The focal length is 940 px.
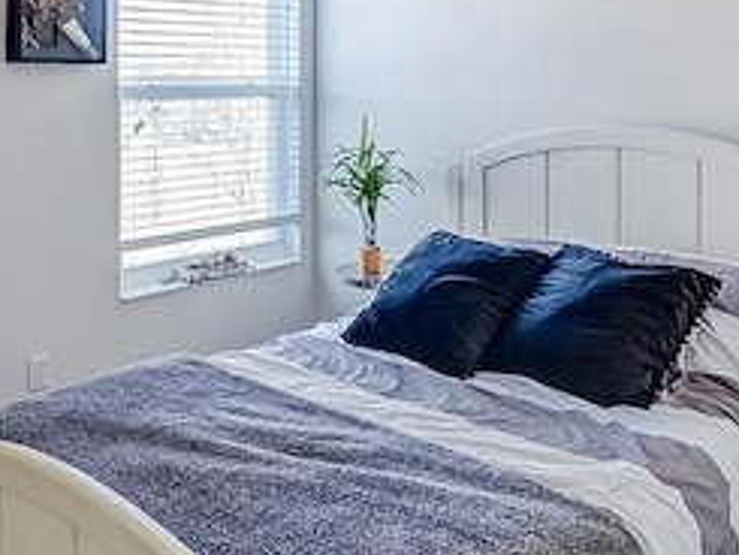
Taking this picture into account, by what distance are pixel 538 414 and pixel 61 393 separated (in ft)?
3.83

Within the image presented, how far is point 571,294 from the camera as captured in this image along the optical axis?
259 centimetres

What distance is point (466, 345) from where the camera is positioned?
2.65 metres

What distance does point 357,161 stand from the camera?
4.15 metres

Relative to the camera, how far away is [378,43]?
404 centimetres

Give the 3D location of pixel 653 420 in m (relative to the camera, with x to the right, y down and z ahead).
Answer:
(0.67, 0.33, 2.28)

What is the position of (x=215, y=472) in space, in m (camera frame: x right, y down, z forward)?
(-0.31, 0.38, 2.00)

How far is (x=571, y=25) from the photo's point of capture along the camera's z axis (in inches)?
133

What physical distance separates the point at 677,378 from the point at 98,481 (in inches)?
55.9

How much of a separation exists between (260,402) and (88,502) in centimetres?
72

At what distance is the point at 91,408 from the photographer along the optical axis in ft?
7.58

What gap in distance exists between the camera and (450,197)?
3.75 meters

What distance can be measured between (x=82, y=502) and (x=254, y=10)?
283 cm

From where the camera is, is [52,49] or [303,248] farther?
[303,248]

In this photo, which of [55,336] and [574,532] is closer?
[574,532]

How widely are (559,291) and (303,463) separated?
0.96m

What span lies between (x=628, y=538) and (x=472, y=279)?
3.65 feet

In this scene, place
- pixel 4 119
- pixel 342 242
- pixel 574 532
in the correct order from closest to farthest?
pixel 574 532, pixel 4 119, pixel 342 242

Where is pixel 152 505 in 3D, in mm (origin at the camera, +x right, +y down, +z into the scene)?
(-404, 415, 1878)

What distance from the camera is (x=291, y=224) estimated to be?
4415 mm

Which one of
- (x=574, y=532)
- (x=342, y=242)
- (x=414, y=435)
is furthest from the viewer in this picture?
(x=342, y=242)

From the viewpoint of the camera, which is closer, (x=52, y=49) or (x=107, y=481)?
(x=107, y=481)

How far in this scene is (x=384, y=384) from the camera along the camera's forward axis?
2592 millimetres
